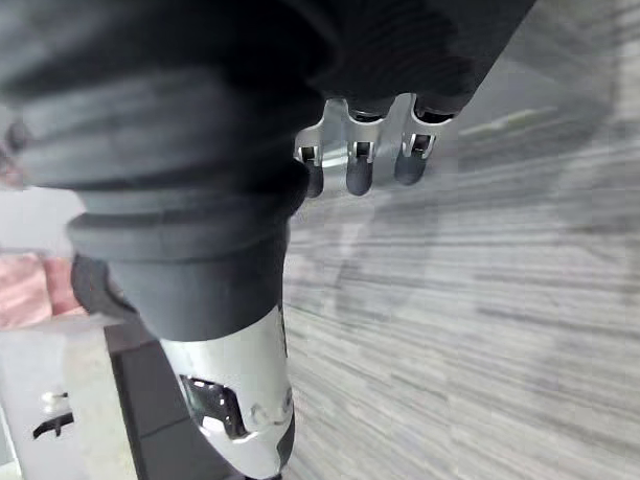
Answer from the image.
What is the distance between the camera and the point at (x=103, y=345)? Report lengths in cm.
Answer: 124.7
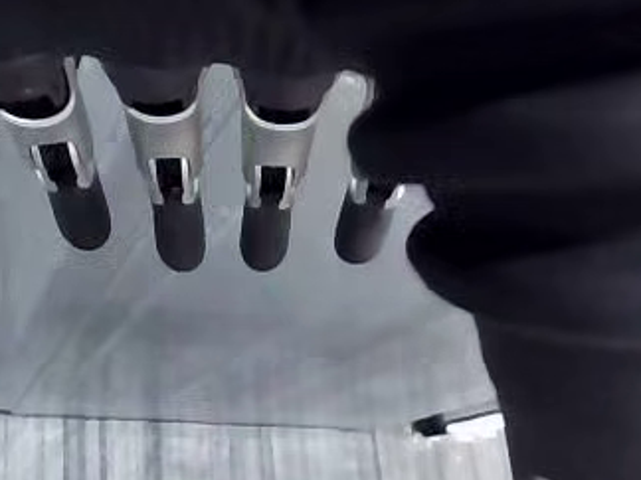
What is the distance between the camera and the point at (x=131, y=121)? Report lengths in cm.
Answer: 12.6
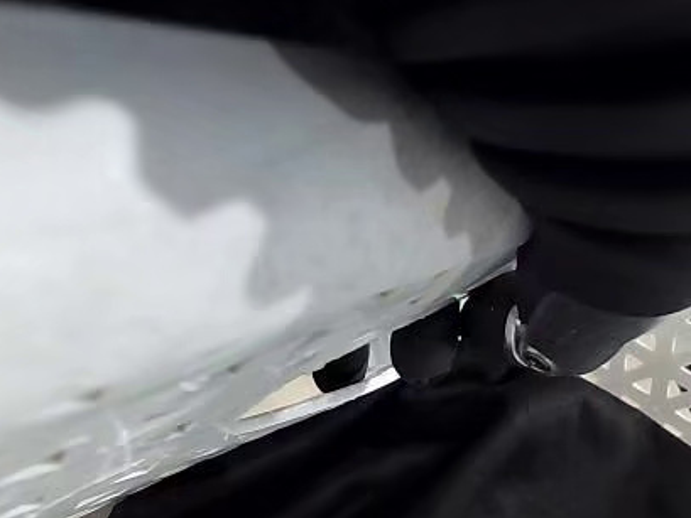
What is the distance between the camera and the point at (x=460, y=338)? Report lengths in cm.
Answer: 11.4
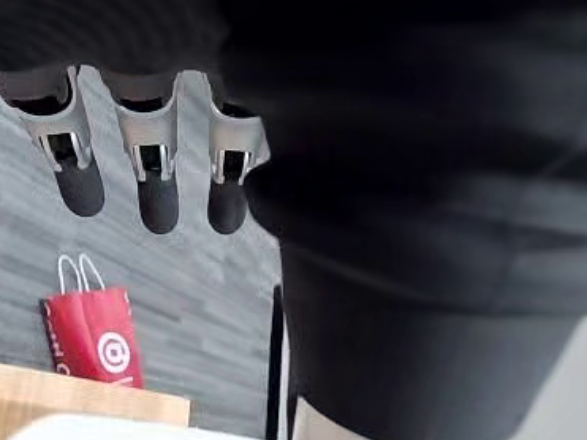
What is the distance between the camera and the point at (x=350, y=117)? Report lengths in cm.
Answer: 6.0
